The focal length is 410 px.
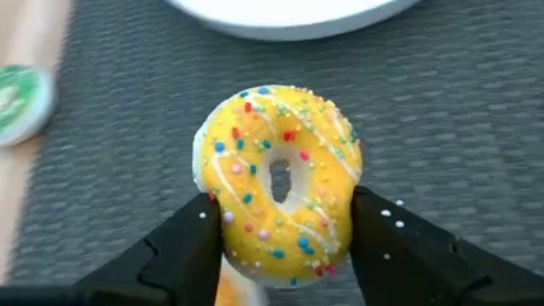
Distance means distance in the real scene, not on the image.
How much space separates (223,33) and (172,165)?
0.076 meters

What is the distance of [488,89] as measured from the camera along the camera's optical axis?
6.83 inches

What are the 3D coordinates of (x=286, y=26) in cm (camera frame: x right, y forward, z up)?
(0.6, 18.1, 5.6)

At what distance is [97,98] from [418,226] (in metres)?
0.185

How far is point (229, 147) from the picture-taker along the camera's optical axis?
0.316 feet

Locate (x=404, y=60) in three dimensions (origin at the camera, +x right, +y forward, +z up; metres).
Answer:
(0.059, 0.187, 0.041)

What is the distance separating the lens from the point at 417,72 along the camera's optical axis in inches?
7.22

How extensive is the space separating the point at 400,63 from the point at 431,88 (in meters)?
0.018

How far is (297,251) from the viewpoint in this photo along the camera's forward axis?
0.093 m

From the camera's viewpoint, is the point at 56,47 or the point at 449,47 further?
the point at 56,47

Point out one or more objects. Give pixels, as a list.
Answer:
- yellow sprinkled donut [279,184]

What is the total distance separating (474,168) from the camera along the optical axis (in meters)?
0.161

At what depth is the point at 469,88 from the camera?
175 mm

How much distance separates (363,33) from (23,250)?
0.618 feet

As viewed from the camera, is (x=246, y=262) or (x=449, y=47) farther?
(x=449, y=47)

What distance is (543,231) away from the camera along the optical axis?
148mm

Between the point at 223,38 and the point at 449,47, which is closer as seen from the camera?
the point at 449,47

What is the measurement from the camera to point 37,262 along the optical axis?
7.18 inches
